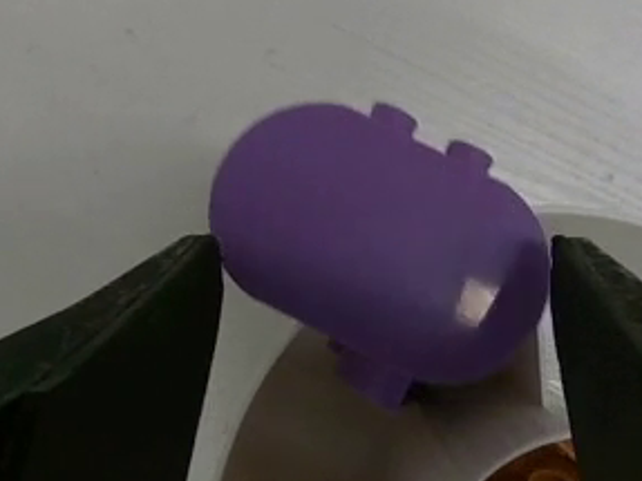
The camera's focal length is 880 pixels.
[request] Say whether point (x=54, y=124) is located less than 38 centimetres from the camera that shot this. Yes or no?
[reply] Yes
[request] How far does the camera sit from point (x=269, y=289), in cm? Tell me briefly.
[reply] 15.5 centimetres from the camera.
[request] What's the depth of point (x=385, y=209) in this frame, in cm? Tell me briefly.
[reply] Somewhere near 14.8 centimetres.
[request] I want to know how far point (x=417, y=171) is from the camera. Give it in cm. Tell me briefly.
[reply] About 15.1 centimetres from the camera.
[request] What distance is there between point (x=235, y=79) and point (x=486, y=359), in cm? Tell me briefly.
[reply] Roughly 15.8 centimetres in a straight line.
[request] What's the distance from my viewpoint to point (x=238, y=374), in cm? Tell me briefly.
[reply] I'd say 28.1 centimetres.
[request] Could you estimate how far point (x=486, y=359) is from the camera, in cm? Tell me briefly.
[reply] Roughly 15.5 centimetres.
[request] Report the depth value at point (x=235, y=79). Give it in cm. Tell me briefly.
[reply] Close to 28.3 centimetres.
